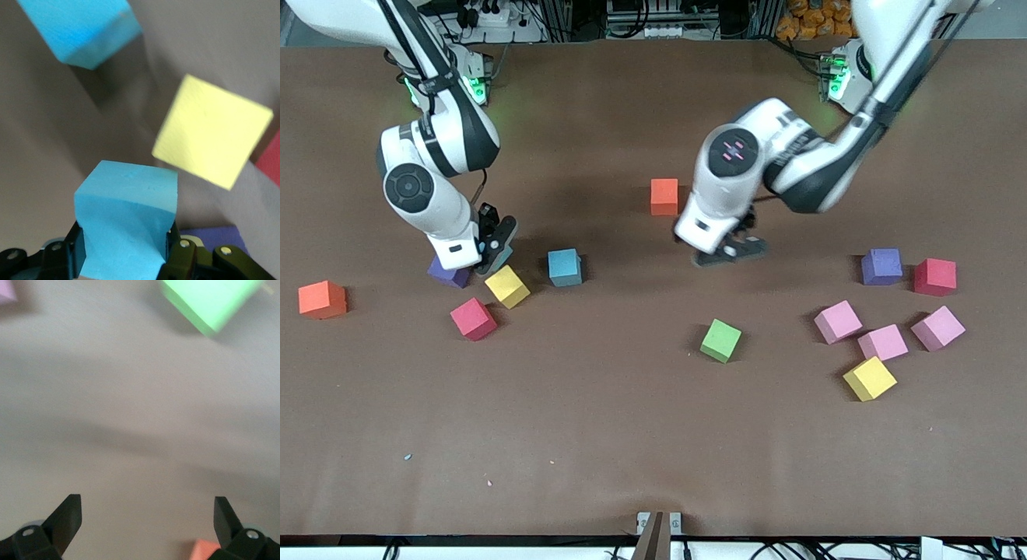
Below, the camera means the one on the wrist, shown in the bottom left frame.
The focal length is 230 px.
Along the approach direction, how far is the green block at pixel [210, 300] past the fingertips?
About 3.8 centimeters.
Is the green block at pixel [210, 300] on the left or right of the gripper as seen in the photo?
Right.
